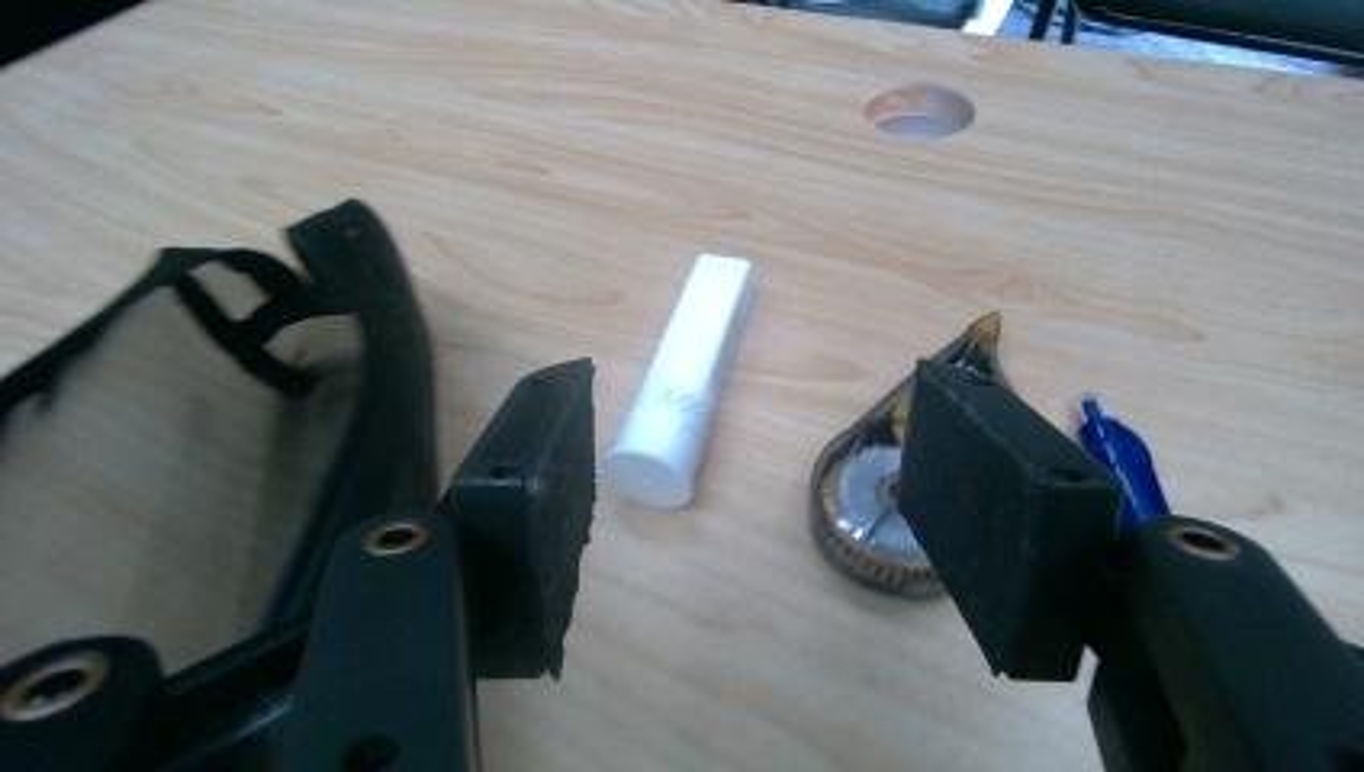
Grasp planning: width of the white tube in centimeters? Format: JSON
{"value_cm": 2.2}
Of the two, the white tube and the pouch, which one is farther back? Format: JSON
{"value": "pouch"}
